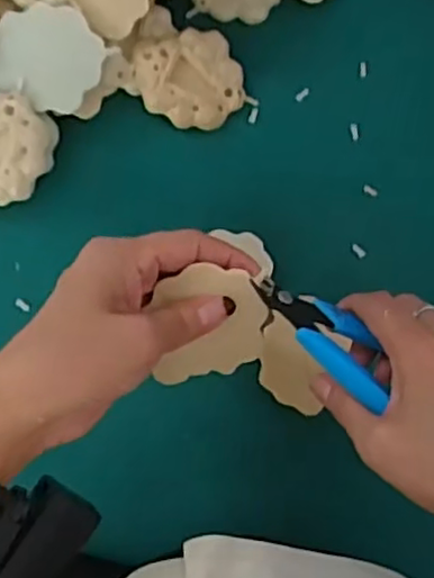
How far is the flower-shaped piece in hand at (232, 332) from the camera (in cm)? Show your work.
Edge pixels: (206, 263), (206, 374)
Actual size ≈ 5.4 cm
Size in pixels = 374 − 263 = 111 px
Focal length ≈ 740 px
Distance from the camera = focal length × actual size / size in pixels = 740 × 5.4 / 111 = 36.0 cm
